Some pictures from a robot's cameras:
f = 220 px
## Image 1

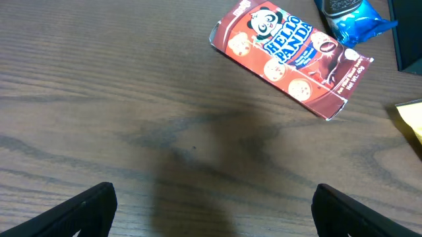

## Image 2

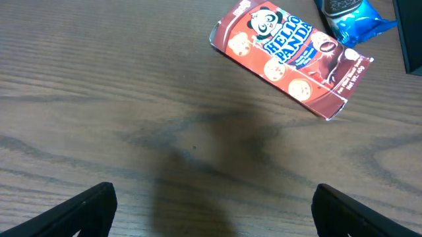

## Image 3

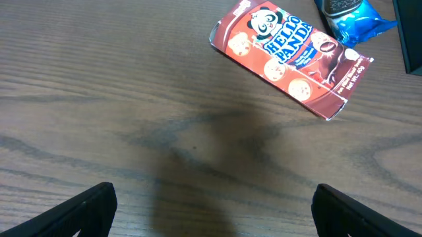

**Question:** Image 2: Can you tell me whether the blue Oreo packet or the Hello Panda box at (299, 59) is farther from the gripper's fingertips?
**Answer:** blue Oreo packet

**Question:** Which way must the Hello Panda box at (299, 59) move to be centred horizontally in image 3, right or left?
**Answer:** left

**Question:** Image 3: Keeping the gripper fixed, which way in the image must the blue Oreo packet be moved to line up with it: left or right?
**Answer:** left

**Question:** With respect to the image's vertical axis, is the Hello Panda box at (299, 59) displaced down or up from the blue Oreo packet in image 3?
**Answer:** down

